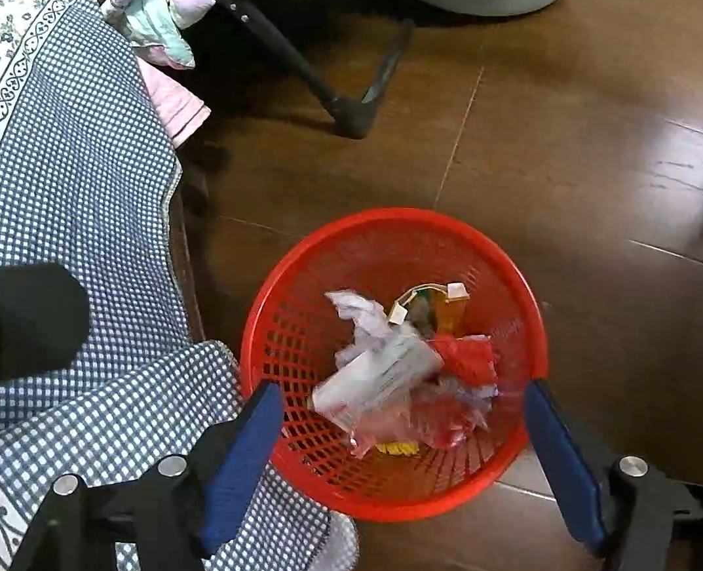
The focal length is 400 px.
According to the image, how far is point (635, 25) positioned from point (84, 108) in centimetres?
77.4

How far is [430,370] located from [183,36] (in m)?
0.442

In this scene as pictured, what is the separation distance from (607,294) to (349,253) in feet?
0.927

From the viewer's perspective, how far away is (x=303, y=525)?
0.862 ft

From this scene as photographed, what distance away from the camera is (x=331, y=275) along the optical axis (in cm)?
32.1

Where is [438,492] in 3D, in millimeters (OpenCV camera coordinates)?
(50, 127, 221)

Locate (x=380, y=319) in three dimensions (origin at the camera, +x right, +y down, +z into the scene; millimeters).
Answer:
(24, 28, 334)

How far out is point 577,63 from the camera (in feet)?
1.488

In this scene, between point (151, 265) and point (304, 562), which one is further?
point (151, 265)

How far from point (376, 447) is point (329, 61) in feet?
1.900

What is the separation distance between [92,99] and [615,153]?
0.592 meters

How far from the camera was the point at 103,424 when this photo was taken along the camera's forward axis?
0.591 feet

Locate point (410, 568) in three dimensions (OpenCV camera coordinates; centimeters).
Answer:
(5.3, 30.8, 35.9)

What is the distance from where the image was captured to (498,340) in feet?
0.973

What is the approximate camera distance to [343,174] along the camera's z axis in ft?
1.710

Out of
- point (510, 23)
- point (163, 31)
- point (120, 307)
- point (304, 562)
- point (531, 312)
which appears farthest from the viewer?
point (510, 23)

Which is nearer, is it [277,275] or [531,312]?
[531,312]

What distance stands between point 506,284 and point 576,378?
0.202m

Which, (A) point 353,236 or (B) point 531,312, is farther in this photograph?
(A) point 353,236

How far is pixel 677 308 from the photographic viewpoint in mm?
335

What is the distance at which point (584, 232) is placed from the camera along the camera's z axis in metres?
0.396

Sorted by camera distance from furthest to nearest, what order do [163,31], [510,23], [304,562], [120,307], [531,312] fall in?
[510,23] > [163,31] > [120,307] > [304,562] > [531,312]

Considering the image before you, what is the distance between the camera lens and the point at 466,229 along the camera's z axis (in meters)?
0.252
